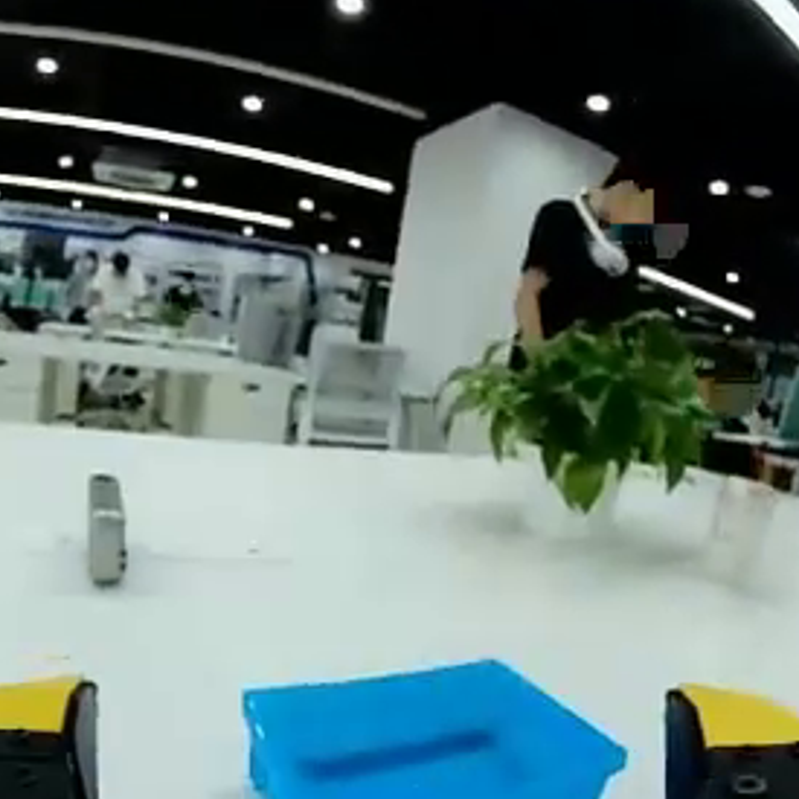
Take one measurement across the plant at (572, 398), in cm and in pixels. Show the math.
True size ≈ 22.0 cm
Endpoints: (555, 338), (601, 495)
Size in the image = √((601 − 555)² + (495 − 338)²) = 164 px
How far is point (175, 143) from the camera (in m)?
4.87
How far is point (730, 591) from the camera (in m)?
0.67
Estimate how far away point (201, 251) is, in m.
5.17
